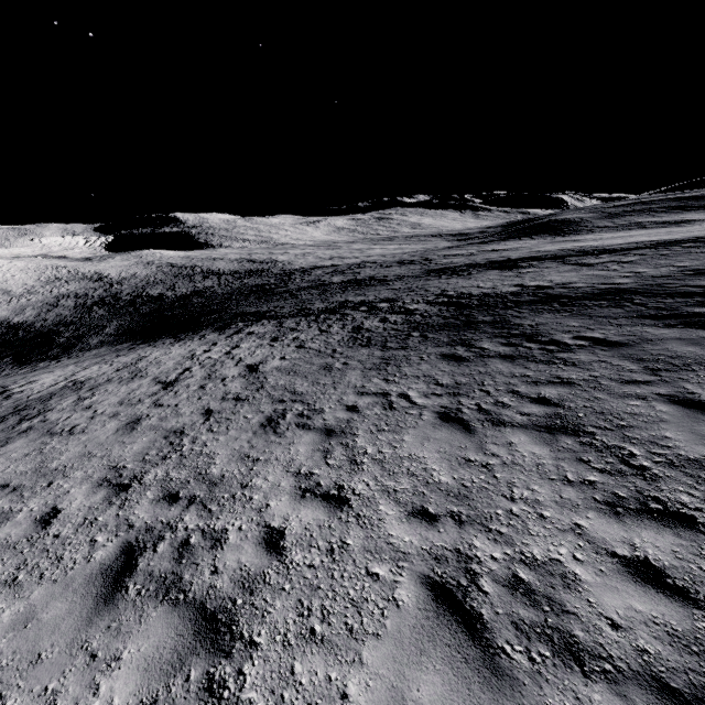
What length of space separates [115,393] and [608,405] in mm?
15215

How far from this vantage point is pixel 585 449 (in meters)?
5.55

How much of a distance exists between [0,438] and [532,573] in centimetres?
1348

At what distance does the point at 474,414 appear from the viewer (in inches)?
285

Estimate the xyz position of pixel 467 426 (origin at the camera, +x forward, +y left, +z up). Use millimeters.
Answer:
(6812, -2225, -1437)

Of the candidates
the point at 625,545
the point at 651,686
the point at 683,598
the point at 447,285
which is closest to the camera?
the point at 651,686

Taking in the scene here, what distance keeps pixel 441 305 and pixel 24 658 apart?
18541 millimetres

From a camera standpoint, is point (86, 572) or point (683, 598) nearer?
point (683, 598)

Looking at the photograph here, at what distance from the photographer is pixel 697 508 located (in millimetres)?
4164

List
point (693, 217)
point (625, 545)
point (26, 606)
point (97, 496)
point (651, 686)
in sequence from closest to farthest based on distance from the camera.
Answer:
point (651, 686) < point (625, 545) < point (26, 606) < point (97, 496) < point (693, 217)

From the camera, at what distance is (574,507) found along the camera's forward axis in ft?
14.7

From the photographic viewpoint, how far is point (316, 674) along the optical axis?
3.03 metres

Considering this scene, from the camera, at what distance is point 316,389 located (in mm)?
10211

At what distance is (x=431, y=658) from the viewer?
3041 millimetres

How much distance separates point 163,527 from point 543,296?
55.0ft

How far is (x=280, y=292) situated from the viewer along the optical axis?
1884 inches

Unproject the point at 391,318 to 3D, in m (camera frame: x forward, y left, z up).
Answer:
(18.73, -2.08, 1.79)

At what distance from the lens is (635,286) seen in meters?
14.7

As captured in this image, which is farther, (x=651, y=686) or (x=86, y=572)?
(x=86, y=572)

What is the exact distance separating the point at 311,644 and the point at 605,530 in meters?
3.46

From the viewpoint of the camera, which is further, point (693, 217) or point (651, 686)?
point (693, 217)

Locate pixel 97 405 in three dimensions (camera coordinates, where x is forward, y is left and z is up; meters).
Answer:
(11.92, 8.62, -1.81)

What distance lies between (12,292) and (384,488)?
104 m
